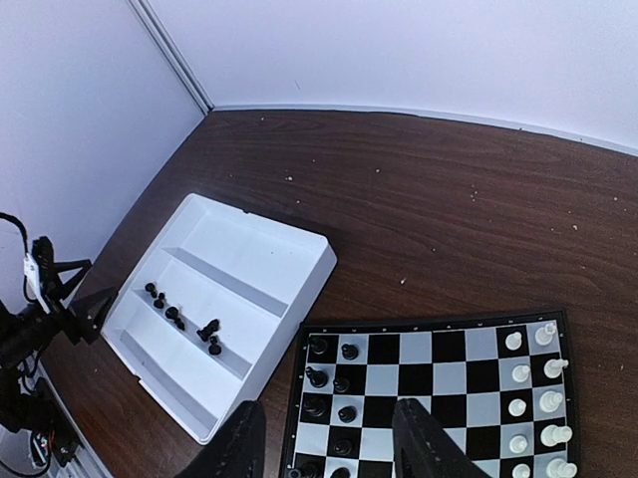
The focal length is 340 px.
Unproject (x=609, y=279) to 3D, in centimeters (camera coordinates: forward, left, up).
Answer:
(28.0, -31.7, -4.8)

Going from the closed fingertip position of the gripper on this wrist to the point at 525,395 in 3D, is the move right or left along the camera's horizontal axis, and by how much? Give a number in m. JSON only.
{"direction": "right", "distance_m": 0.180}

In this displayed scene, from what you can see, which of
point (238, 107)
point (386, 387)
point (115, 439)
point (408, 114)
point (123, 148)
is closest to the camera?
point (386, 387)

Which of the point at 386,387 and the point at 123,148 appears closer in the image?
the point at 386,387

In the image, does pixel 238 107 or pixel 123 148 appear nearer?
pixel 123 148

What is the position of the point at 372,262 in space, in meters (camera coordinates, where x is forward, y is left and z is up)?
(0.395, -0.057, -0.030)

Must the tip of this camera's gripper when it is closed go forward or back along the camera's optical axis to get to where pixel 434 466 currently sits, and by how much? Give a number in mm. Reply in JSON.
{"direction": "back", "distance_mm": 32}

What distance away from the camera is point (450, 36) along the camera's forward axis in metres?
0.397

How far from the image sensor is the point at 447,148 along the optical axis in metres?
0.459

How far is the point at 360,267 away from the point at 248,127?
41.9cm

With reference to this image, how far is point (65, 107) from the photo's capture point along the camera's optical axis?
507mm

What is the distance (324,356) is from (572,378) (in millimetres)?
249

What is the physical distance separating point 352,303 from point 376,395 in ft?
0.370

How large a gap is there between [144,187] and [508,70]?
2.558ft

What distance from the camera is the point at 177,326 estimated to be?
0.421 meters

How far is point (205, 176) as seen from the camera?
609mm

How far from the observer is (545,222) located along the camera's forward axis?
1.135ft

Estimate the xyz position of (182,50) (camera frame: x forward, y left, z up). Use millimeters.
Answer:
(666, 332, 439)

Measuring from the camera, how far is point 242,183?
557mm

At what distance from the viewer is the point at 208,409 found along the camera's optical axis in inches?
13.60

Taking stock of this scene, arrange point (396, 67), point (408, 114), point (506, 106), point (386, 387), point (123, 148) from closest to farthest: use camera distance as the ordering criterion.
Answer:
point (386, 387), point (506, 106), point (396, 67), point (408, 114), point (123, 148)

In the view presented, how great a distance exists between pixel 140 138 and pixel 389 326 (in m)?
0.687

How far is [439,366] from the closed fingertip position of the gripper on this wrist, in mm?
234

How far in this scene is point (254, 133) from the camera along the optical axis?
637 millimetres

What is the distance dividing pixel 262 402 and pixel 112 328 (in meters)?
0.279

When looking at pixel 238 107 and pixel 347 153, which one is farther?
pixel 238 107

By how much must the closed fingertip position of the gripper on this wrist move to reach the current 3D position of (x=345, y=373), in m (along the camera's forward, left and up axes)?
(0.223, -0.019, -0.081)
